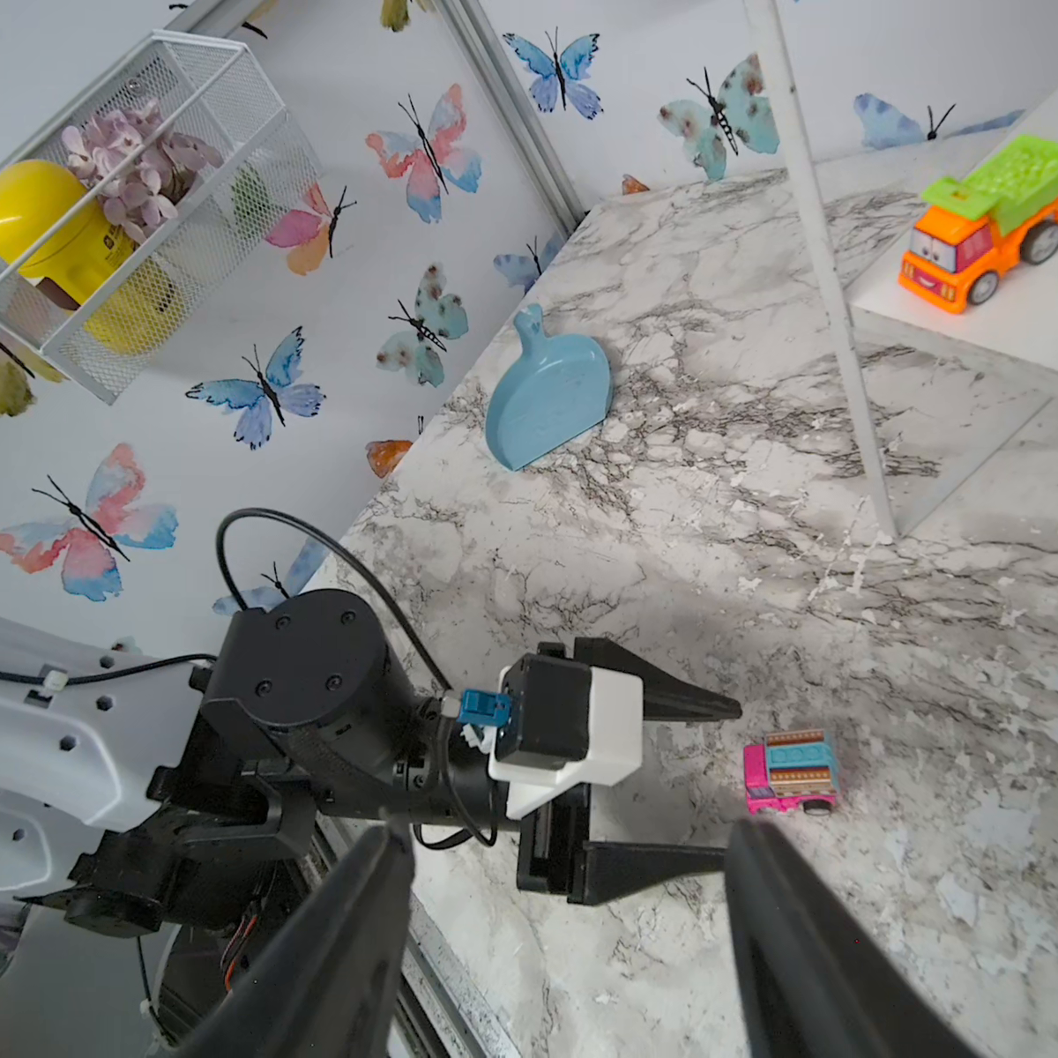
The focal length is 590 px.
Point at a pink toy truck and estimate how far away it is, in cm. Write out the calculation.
Pixel: (791, 773)
Endpoints: (744, 777), (838, 770)
Apparent size = √((838 - 744)² + (777 - 770)²) = 94 px
True size ≈ 4.2 cm
Distance from the camera = focal length × true size / apparent size = 590 × 4.2 / 94 = 26.4 cm
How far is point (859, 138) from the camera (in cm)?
55.1
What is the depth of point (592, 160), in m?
0.764
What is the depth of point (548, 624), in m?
0.453
